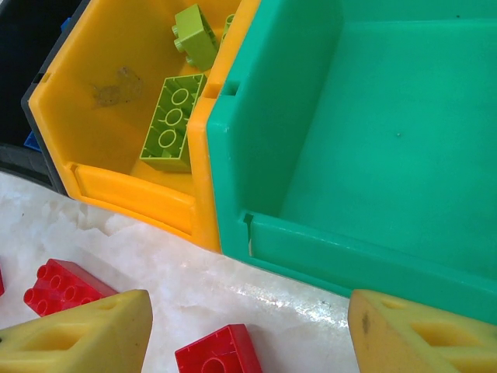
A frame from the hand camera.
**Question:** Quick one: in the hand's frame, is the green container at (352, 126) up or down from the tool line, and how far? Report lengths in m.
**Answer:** 0.029 m up

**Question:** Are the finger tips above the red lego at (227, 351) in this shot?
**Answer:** yep

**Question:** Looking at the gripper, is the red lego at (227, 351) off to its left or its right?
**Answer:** left

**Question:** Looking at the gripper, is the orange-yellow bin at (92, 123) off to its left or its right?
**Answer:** left

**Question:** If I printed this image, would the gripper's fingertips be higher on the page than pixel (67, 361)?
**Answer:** yep

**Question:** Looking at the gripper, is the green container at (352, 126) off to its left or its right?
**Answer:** right

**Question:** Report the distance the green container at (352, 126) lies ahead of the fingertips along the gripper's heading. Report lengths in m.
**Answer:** 0.103 m

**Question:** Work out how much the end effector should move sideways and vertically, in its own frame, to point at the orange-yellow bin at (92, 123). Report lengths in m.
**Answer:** 0.099 m left; 0.026 m up

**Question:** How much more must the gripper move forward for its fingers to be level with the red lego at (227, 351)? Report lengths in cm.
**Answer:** 2.5 cm

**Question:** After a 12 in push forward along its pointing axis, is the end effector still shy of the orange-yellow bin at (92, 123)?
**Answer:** nope

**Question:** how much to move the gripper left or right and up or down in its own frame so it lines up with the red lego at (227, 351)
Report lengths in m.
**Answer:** 0.010 m left; 0.056 m down

